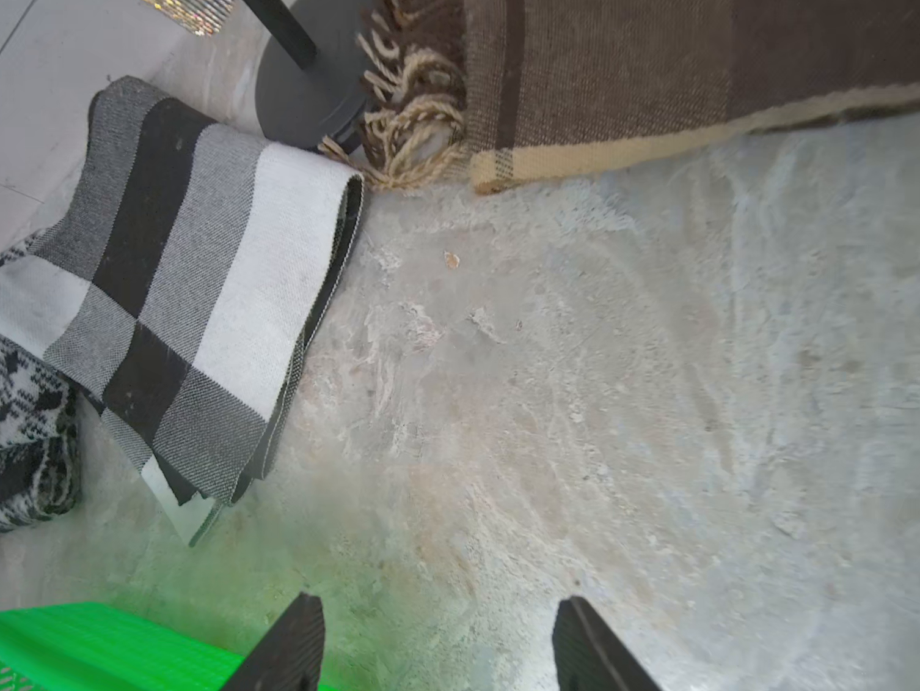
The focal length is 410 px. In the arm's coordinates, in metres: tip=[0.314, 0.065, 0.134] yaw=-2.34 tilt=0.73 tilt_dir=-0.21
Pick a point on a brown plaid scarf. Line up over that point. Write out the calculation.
Brown plaid scarf: pixel (694, 53)
Going straight down, the gripper lands at: (553, 507)
Error right in the image ≈ 0.069 m
Error up in the image ≈ 0.184 m
Image right, in the arm's axes = (cos(yaw), sin(yaw)) = (cos(-2.34), sin(-2.34)) = (-0.696, -0.718)
Image up, in the arm's axes = (-sin(yaw), cos(yaw)) = (0.718, -0.696)
Move = error right * image right + error up * image up = 0.069 * (-0.696, -0.718) + 0.184 * (0.718, -0.696) = (0.084, -0.178) m
Target = tip + move = (0.314, 0.065) + (0.084, -0.178) = (0.398, -0.113) m
Distance to move = sqrt(0.084^2 + (-0.178)^2) = 0.197 m
Lined up already (within 0.02 m)? 0.197 >= 0.02, so no
